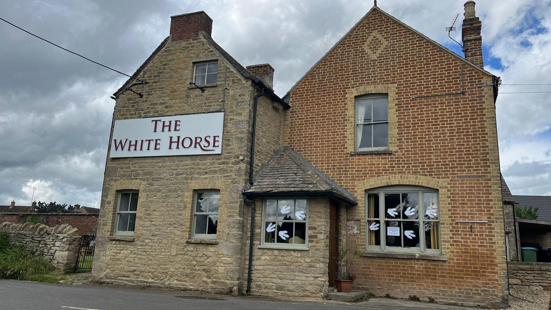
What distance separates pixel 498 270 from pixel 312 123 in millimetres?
6434

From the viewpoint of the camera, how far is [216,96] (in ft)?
39.0

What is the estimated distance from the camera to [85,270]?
47.3 ft

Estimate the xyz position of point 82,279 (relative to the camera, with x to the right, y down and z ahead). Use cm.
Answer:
(-599, 386, 1250)

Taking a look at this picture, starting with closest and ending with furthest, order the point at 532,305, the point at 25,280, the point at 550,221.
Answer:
the point at 532,305 < the point at 25,280 < the point at 550,221

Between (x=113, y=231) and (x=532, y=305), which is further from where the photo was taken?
(x=113, y=231)

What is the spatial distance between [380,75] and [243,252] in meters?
6.60

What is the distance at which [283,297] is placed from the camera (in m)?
10.0

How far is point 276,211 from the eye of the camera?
35.6 ft

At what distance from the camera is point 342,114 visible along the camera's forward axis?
12.4m

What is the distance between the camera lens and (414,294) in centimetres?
1042

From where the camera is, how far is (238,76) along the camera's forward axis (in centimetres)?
1174

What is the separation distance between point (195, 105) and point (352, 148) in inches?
192

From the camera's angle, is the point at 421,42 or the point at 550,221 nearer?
the point at 421,42

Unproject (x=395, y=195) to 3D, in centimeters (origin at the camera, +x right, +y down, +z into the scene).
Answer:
(338, 114, 1129)

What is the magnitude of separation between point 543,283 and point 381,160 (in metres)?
6.67

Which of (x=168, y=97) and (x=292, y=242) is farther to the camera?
(x=168, y=97)

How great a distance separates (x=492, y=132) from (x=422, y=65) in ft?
9.00

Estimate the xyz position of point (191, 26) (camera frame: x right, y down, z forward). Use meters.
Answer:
(-2.68, -4.13, 12.91)

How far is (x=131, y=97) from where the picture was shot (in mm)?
13055

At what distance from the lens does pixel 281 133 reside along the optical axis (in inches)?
514

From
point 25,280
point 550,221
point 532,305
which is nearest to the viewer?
point 532,305

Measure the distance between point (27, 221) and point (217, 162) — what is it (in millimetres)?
15758
